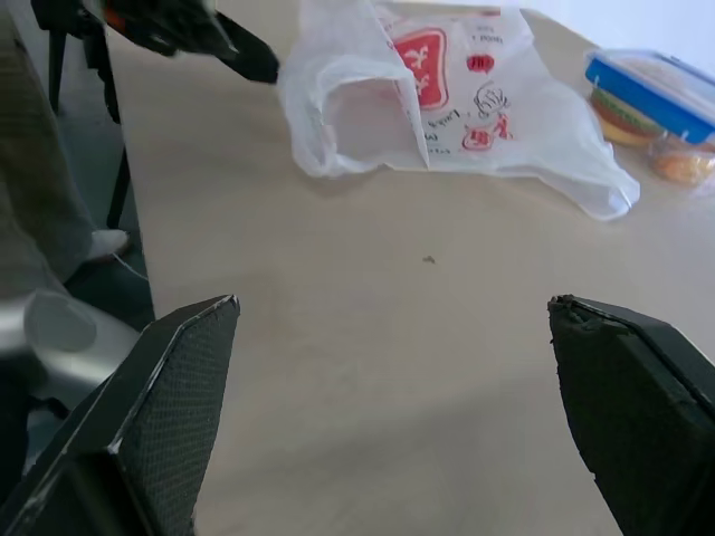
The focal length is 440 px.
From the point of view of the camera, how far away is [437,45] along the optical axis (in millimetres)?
390

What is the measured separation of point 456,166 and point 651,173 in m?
0.204

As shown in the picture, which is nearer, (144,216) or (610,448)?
(610,448)

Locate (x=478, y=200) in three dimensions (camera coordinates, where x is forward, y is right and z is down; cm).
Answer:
(33.3, 9.6, -5.1)

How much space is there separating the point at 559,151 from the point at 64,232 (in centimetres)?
94.5

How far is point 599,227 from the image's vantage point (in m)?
0.336

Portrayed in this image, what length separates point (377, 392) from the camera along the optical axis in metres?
0.207

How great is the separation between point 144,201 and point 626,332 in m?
0.287

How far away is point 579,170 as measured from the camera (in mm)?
368

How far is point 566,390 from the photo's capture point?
3.53 inches

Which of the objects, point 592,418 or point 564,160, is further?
point 564,160

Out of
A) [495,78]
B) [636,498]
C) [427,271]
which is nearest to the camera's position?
[636,498]

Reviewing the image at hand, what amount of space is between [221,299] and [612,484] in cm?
8.1

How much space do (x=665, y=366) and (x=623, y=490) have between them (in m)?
0.022

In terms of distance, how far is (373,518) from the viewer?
158mm

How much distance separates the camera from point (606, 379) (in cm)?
7.6

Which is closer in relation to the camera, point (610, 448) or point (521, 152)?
point (610, 448)

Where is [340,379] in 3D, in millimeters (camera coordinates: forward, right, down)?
(212, -6, 54)

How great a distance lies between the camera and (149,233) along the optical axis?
0.901 feet

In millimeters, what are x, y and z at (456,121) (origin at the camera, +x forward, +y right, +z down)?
(381, 91, -127)

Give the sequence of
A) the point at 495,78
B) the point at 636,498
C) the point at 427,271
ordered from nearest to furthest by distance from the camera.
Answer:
1. the point at 636,498
2. the point at 427,271
3. the point at 495,78

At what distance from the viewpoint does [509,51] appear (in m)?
0.397

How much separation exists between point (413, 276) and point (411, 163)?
0.396ft
